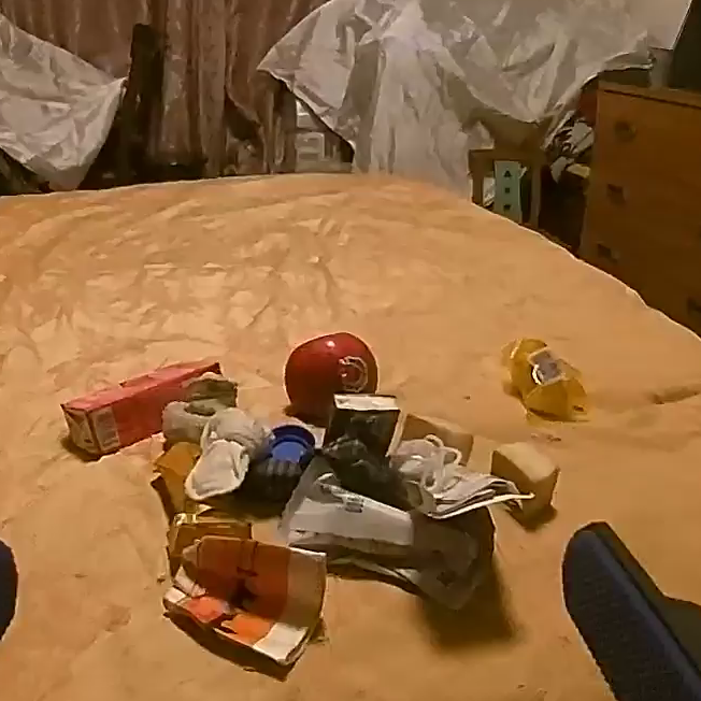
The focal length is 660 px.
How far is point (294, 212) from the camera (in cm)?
119.6
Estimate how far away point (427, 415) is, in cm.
54.3
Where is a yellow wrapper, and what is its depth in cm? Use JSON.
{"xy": [544, 377], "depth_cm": 52.7}
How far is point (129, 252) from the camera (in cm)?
98.6
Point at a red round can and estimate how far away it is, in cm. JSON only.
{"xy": [329, 372], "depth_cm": 51.0}
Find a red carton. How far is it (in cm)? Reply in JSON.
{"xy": [136, 404], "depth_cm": 49.9}
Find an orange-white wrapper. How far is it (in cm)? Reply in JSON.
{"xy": [248, 598], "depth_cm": 33.4}
